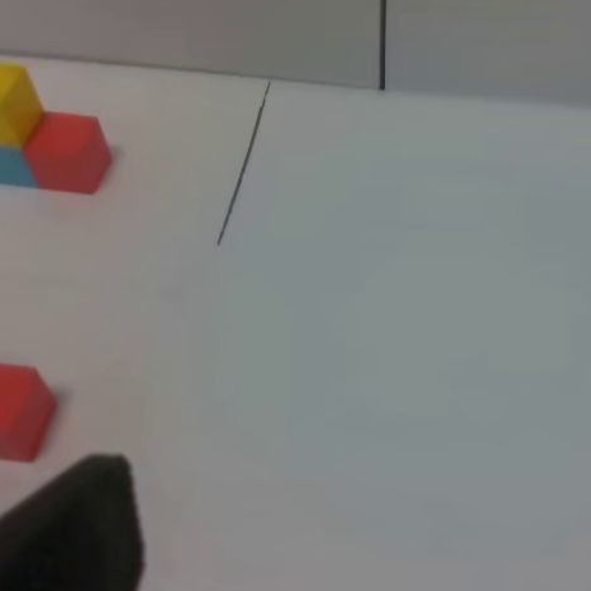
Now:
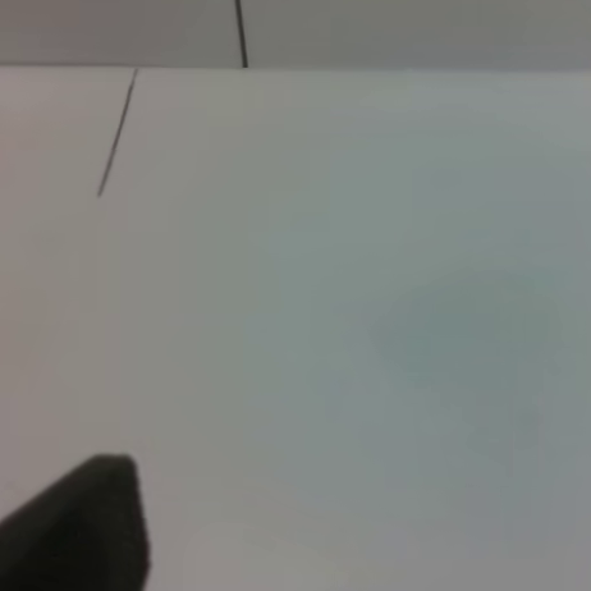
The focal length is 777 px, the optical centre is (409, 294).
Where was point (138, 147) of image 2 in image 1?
[265, 180]
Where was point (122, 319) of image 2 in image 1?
[234, 395]
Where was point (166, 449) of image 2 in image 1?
[267, 565]
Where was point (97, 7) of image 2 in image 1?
[236, 15]
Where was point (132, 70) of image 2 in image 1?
[265, 83]
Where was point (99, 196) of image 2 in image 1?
[222, 238]
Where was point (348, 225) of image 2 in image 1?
[476, 301]
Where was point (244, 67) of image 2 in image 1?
[381, 88]
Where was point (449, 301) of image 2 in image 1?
[579, 414]
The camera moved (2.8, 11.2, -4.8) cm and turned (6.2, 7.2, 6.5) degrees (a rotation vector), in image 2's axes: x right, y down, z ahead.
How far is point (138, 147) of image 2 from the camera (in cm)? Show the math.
In image 1: (265, 180)
Lens distortion: small
Corrected for the turn = (265, 180) rotated by (-6.2, -7.2, -6.5) degrees = (155, 285)
Parallax in y = 285 - 147 = 138 px
Pixels from centre = 285 - 294 = -9 px
Depth = (focal length · move down - pixels from centre · move ahead) / parallax = (777 · 11.2 - (-9) · (-4.8)) / 138 = (8702.4 - 43.2) / 138 = 8659.2 / 138 = 62.7 cm
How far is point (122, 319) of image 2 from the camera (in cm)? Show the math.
In image 1: (234, 395)
Lens distortion: small
Corrected for the turn = (234, 395) rotated by (-6.2, -7.2, -6.5) degrees = (141, 514)
Parallax in y = 514 - 319 = 195 px
Pixels from centre = 514 - 294 = 220 px
Depth = (focal length · move down - pixels from centre · move ahead) / parallax = (777 · 11.2 - 220 · (-4.8)) / 195 = (8702.4 - (-1056)) / 195 = 9758.4 / 195 = 50.0 cm
